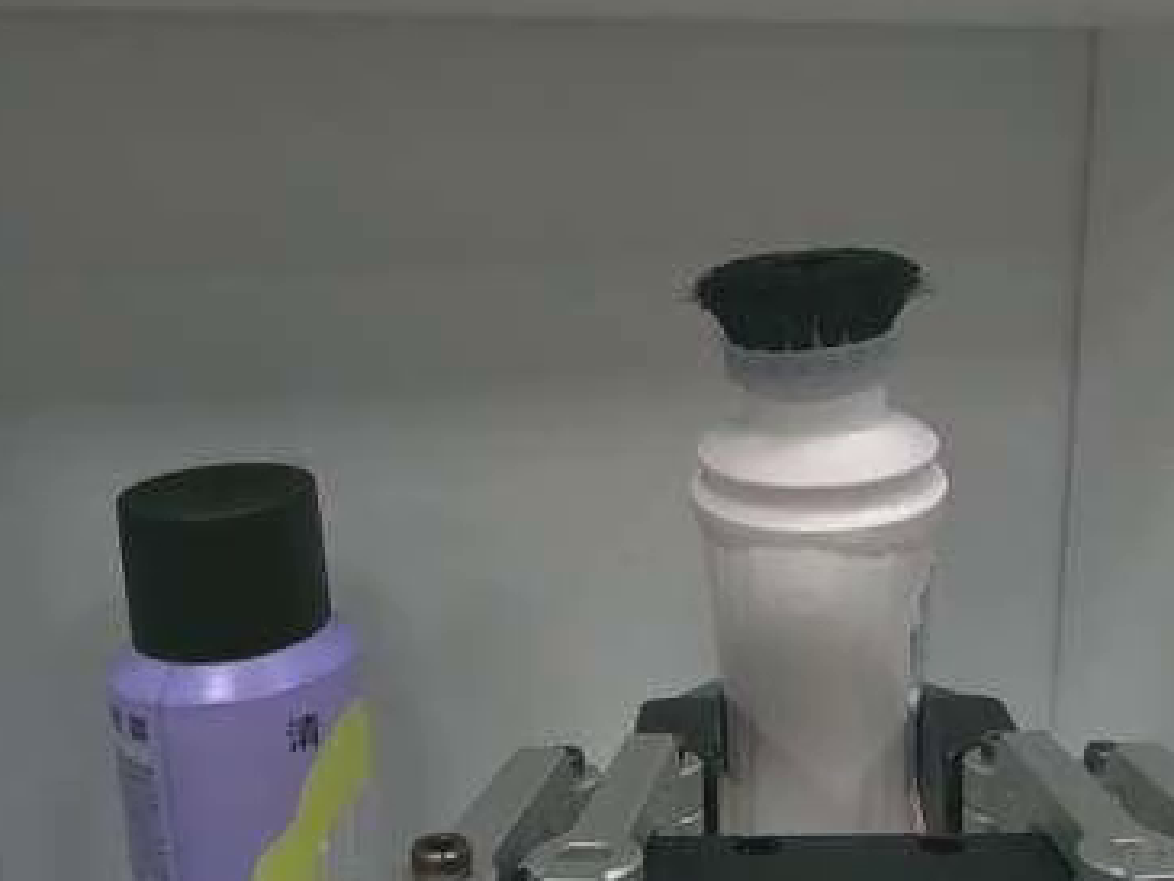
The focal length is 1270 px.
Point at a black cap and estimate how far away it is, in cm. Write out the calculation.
Pixel: (223, 564)
Edges: (213, 468), (234, 657)
Apparent span = sqrt((234 - 213)^2 + (657 - 468)^2) = 190 px
Real span ≈ 3.4 cm
Distance from the camera = focal length * real span / apparent span = 1270 * 3.4 / 190 = 22.7 cm
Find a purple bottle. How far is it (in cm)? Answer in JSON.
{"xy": [239, 708], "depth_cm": 21.3}
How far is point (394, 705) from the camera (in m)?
0.29
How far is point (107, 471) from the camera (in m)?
0.26
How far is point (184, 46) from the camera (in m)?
0.24
